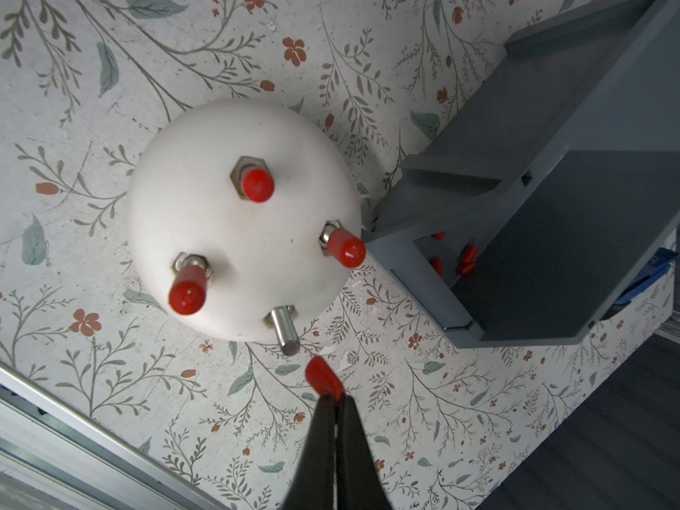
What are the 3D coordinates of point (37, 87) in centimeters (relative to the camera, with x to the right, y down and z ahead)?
(-16.9, -8.7, 15.8)

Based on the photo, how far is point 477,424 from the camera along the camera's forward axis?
411 millimetres

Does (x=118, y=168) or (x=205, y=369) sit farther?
(x=205, y=369)

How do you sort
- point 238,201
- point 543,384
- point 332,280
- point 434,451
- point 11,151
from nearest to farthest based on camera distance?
point 238,201, point 332,280, point 11,151, point 434,451, point 543,384

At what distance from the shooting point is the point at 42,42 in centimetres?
15.3

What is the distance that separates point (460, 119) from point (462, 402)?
328 millimetres

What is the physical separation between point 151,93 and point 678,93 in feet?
1.30

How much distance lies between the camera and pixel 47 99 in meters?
0.16

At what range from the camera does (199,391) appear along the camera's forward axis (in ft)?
0.81

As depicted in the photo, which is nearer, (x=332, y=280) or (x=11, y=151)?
(x=332, y=280)

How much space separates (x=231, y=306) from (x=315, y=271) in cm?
3.9

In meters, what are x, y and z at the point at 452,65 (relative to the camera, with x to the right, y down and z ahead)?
(0.095, -0.150, 0.241)

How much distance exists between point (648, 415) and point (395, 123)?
691 mm

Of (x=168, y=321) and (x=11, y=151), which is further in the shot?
(x=168, y=321)

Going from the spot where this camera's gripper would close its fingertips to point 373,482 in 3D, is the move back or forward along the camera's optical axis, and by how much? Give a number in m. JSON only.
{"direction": "back", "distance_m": 0.034}

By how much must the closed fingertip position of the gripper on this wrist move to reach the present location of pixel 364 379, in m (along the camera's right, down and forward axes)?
(0.026, 0.075, 0.213)

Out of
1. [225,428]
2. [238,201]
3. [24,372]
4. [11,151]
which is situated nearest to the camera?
[238,201]

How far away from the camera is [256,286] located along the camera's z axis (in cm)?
12.3

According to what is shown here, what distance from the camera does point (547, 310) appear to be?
0.797 ft

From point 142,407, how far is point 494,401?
42.9cm

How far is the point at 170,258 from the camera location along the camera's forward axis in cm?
11.6

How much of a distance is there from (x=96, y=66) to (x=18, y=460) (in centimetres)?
26.5

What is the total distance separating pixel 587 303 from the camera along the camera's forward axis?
22.8 cm

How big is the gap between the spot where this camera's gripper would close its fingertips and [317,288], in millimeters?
53

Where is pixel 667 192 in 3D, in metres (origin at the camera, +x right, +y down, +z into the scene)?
(0.276, -0.049, 0.241)

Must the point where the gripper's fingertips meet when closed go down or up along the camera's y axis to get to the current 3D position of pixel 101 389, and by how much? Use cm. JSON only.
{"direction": "down", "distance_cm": 4.6}

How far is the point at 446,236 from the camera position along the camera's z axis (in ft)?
0.95
